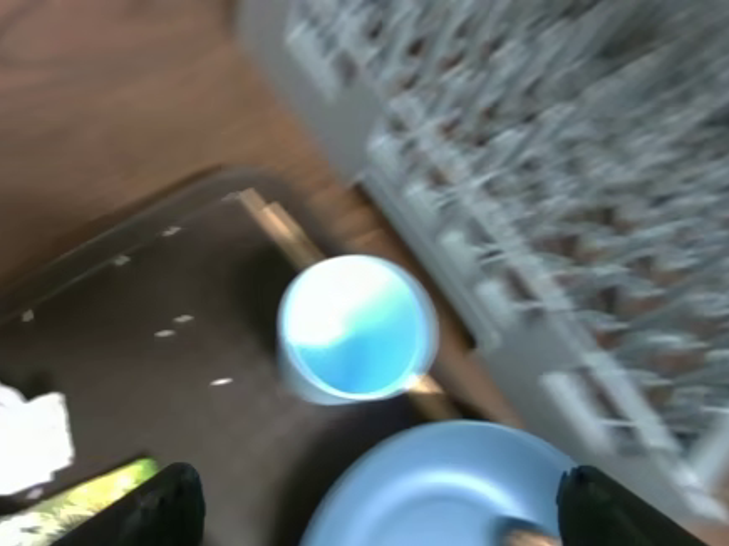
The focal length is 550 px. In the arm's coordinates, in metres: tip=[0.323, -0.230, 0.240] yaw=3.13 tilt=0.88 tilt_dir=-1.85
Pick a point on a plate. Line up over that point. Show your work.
Plate: at (418, 511)
Going straight down, the gripper lands at: (253, 512)
Error right in the picture ≈ 0.100 m
Error up in the picture ≈ 0.002 m
Picture right, in the arm's axes = (cos(yaw), sin(yaw)) = (cos(3.13), sin(3.13)) = (-1.000, 0.012)
Picture up, in the arm's axes = (-sin(yaw), cos(yaw)) = (-0.012, -1.000)
Move = error right * picture right + error up * picture up = 0.100 * (-1.000, 0.012) + 0.002 * (-0.012, -1.000) = (-0.100, -0.001) m
New position = tip + move = (0.323, -0.230) + (-0.100, -0.001) = (0.223, -0.231) m
Length of the move = sqrt((-0.100)^2 + (-0.001)^2) = 0.100 m
Lined up already (within 0.02 m)? 0.100 >= 0.02, so no
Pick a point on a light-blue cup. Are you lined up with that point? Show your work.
Light-blue cup: at (357, 319)
Going straight down, the gripper lands at: (253, 512)
Error right in the picture ≈ 0.049 m
Error up in the picture ≈ 0.112 m
Picture right, in the arm's axes = (cos(yaw), sin(yaw)) = (cos(3.13), sin(3.13)) = (-1.000, 0.012)
Picture up, in the arm's axes = (-sin(yaw), cos(yaw)) = (-0.012, -1.000)
Move = error right * picture right + error up * picture up = 0.049 * (-1.000, 0.012) + 0.112 * (-0.012, -1.000) = (-0.050, -0.111) m
New position = tip + move = (0.323, -0.230) + (-0.050, -0.111) = (0.273, -0.341) m
Length of the move = sqrt((-0.050)^2 + (-0.111)^2) = 0.122 m
Lined up (within 0.02 m)? 0.122 >= 0.02, so no
